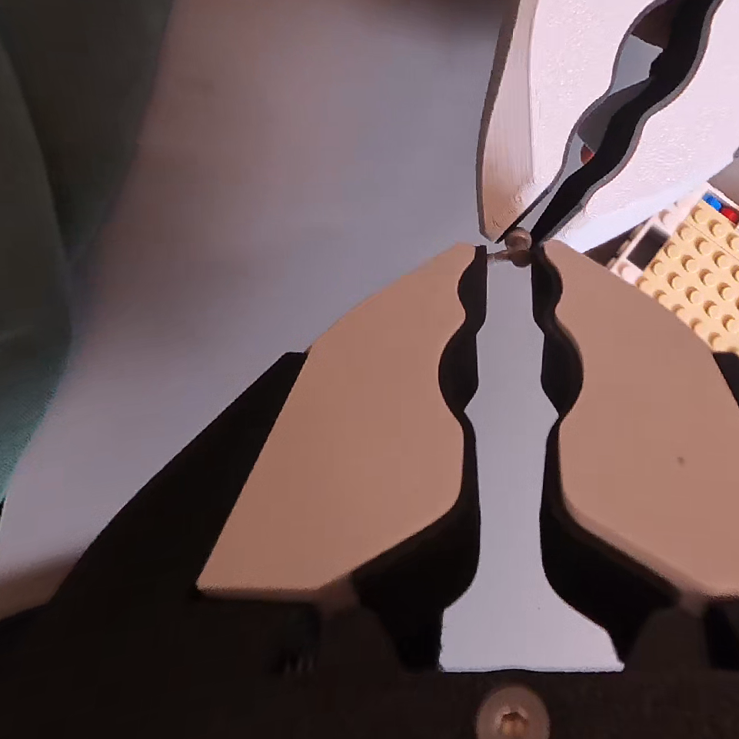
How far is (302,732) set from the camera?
56 millimetres

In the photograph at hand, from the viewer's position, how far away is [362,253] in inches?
9.66

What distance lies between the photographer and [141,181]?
26.6 cm

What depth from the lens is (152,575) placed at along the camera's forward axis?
75 millimetres

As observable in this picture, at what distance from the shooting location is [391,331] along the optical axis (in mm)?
102

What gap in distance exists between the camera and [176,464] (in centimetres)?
8.7

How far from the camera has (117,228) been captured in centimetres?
26.9

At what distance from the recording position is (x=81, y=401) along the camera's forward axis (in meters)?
0.274

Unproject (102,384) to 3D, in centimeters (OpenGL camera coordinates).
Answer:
(-9.7, -0.2, -27.2)

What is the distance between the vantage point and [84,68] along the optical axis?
0.234 m

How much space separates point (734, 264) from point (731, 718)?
7.30 inches

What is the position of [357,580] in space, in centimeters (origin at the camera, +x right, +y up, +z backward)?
(0.0, -2.1, -7.0)

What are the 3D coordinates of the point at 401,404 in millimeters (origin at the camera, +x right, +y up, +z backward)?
(5, -4, -89)
